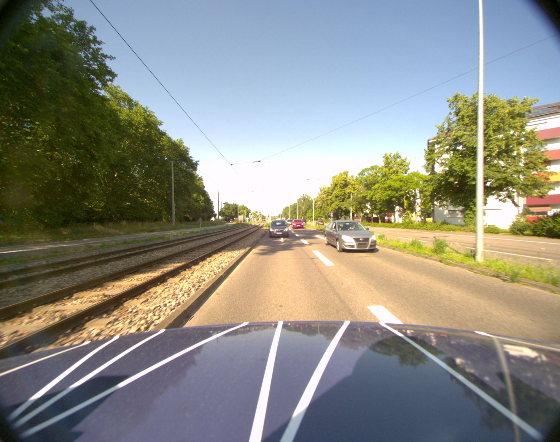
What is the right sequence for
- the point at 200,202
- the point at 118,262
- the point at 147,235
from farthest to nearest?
1. the point at 200,202
2. the point at 147,235
3. the point at 118,262

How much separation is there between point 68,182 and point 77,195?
5.17m

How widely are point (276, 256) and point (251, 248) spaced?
268 centimetres

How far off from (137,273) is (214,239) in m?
9.56

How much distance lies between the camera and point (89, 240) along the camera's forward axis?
13469 mm

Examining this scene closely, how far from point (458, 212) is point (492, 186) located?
13.5 m

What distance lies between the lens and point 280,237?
1814cm

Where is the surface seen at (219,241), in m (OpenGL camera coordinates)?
(-4.50, -1.35, -14.29)

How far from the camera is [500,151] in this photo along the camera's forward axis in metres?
17.3

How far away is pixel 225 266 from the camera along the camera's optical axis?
674 centimetres

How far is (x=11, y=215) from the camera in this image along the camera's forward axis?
13247mm

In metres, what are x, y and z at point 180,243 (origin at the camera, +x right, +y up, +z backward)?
(-7.22, -1.43, -14.08)

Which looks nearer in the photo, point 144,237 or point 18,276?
point 18,276

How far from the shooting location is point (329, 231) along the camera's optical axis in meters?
10.5

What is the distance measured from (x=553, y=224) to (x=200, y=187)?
262ft

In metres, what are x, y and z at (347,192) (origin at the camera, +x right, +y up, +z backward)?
(21.28, 9.89, -63.08)

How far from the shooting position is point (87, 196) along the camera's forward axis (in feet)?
60.5

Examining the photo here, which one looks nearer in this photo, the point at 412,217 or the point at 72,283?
the point at 72,283

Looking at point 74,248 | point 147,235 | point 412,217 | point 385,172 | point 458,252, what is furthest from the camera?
point 385,172

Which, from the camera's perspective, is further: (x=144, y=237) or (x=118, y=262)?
(x=144, y=237)

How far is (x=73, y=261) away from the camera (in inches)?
305

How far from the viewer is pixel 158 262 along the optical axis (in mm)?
7751

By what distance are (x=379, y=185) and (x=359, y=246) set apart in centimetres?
3302
